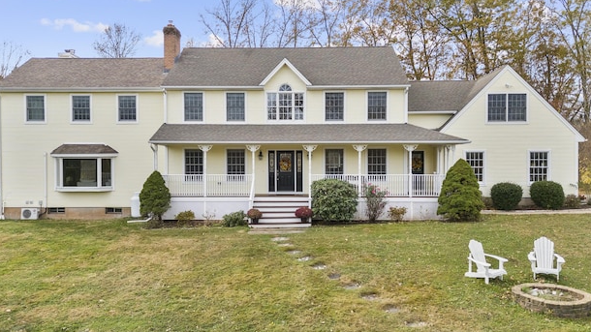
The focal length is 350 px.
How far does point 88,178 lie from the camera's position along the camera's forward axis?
1690 cm

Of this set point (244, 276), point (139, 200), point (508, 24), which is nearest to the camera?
point (244, 276)

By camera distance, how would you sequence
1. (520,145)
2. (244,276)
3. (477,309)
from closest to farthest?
(477,309)
(244,276)
(520,145)

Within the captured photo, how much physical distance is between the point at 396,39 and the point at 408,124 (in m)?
16.2

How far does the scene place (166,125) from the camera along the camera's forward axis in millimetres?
16978

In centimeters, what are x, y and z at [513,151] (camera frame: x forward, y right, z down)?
(1776, 1108, -74)

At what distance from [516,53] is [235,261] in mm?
29367

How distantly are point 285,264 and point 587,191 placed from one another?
22.2 m

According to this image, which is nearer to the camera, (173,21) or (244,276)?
(244,276)

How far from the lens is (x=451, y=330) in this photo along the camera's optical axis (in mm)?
5440

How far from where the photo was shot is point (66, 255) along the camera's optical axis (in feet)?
34.3

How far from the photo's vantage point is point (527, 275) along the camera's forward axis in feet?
25.5

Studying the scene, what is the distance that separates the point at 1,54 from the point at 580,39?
49.4m

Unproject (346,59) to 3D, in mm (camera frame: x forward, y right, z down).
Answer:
(19304, 2810, -5903)

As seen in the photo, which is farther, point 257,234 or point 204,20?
point 204,20

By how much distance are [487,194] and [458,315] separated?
13705 millimetres

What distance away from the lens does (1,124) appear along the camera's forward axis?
16.7 m

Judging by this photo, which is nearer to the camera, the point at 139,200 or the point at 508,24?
the point at 139,200

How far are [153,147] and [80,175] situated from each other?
4.19 m

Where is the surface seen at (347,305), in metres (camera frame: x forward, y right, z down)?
(6.45, 0.96, 2.60)

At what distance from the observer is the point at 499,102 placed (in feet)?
58.4

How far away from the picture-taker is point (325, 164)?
17.4 m

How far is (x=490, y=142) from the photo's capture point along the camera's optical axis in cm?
1780
